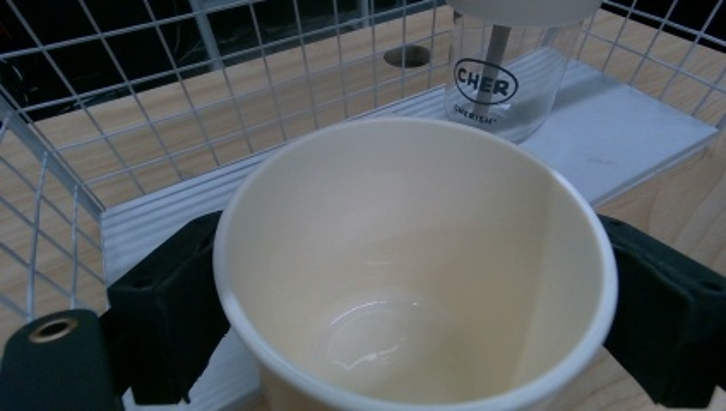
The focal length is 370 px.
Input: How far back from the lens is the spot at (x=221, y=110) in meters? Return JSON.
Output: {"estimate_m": 0.323}
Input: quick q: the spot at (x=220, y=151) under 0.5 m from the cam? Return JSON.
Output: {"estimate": true}
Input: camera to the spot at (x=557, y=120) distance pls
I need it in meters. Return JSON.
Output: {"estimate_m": 0.271}
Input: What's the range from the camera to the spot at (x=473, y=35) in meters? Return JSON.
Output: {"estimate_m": 0.208}
